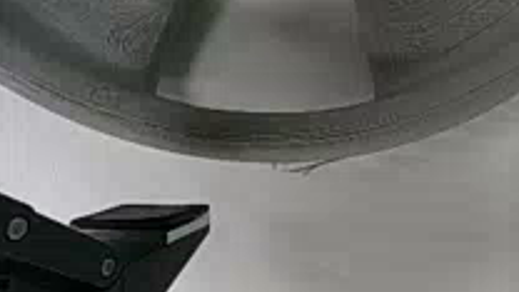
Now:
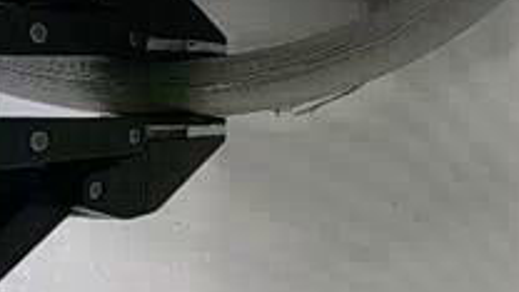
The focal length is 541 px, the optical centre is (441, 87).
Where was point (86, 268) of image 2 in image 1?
hidden
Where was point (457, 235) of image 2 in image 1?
[423, 265]
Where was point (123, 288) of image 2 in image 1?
out of view
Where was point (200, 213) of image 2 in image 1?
hidden
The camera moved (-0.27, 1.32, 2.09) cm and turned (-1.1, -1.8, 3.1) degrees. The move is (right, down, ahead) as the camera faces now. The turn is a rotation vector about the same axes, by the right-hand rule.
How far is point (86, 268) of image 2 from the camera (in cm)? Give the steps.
In image 1: hidden, so can't triangulate
Estimated depth: about 19.2 cm
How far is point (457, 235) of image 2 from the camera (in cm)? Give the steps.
In image 1: (423, 265)
Lens distortion: small
Without the rotation = (423, 265) rotated by (1.1, 1.8, -3.1) degrees = (449, 254)
Parallax in y = 254 - 235 = 19 px
Pixels from centre = 254 - 87 = 167 px
Depth = (focal length * move down - pixels from centre * move ahead) / parallax = (541 * 1.32 - 167 * 2.09) / 19 = (714.12 - 349.03) / 19 = 365.09 / 19 = 19.2 cm
